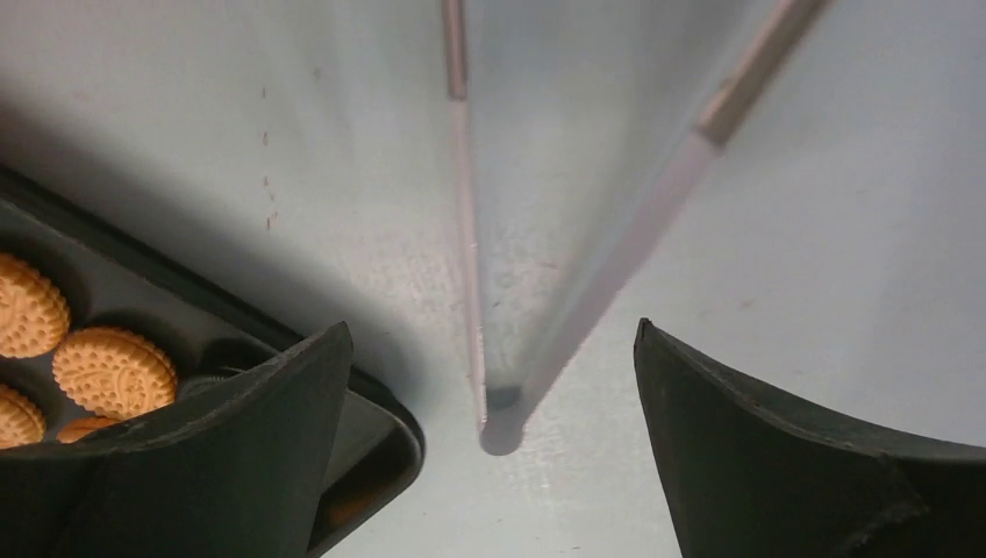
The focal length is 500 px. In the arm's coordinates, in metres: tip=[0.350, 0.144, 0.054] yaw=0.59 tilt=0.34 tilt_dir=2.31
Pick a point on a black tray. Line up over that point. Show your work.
Black tray: at (128, 290)
Going straight down, the gripper lands at: (498, 267)
Offset right in the picture ≈ -0.145 m
Offset up in the picture ≈ -0.014 m
Picture right, in the arm's axes = (cos(yaw), sin(yaw)) = (cos(0.59), sin(0.59)) = (0.831, 0.556)
Picture up, in the arm's axes = (-sin(yaw), cos(yaw)) = (-0.556, 0.831)
Move = offset right * picture right + offset up * picture up = -0.145 * (0.831, 0.556) + (-0.014) * (-0.556, 0.831) = (-0.113, -0.092) m
Goal = tip + move = (0.350, 0.144) + (-0.113, -0.092) = (0.237, 0.052) m
Distance to move = sqrt((-0.113)^2 + (-0.092)^2) = 0.146 m
Lined up before the move (within 0.02 m)? 0.146 >= 0.02, so no
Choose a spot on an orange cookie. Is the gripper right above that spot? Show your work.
Orange cookie: at (114, 371)
Going straight down, the gripper lands at: (498, 267)
Offset right in the picture ≈ -0.158 m
Offset up in the picture ≈ -0.047 m
Picture right, in the arm's axes = (cos(yaw), sin(yaw)) = (cos(0.59), sin(0.59)) = (0.831, 0.556)
Picture up, in the arm's axes = (-sin(yaw), cos(yaw)) = (-0.556, 0.831)
Move = offset right * picture right + offset up * picture up = -0.158 * (0.831, 0.556) + (-0.047) * (-0.556, 0.831) = (-0.105, -0.127) m
Goal = tip + move = (0.350, 0.144) + (-0.105, -0.127) = (0.245, 0.017) m
Distance to move = sqrt((-0.105)^2 + (-0.127)^2) = 0.165 m
Lined up (within 0.02 m)? 0.165 >= 0.02, so no
